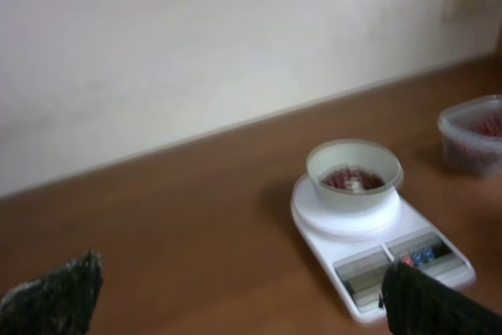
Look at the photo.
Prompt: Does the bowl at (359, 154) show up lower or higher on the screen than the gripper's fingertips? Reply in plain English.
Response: The bowl at (359, 154) is higher in the picture.

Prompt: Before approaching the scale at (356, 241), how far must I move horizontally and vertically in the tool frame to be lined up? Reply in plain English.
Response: Move 13.8 cm to the right and 17.7 cm down.

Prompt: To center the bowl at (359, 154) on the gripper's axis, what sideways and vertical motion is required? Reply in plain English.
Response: The in-plane displacement from the gripper axis to the bowl at (359, 154) amounts to 16.6 cm to the right and 10.5 cm down.

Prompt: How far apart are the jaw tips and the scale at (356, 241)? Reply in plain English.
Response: About 32.0 cm.

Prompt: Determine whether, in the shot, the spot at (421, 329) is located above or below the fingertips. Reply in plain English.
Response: The spot at (421, 329) appears below the fingertips in the shot.

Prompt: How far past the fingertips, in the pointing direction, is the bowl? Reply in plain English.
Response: I'd say 33.9 cm.

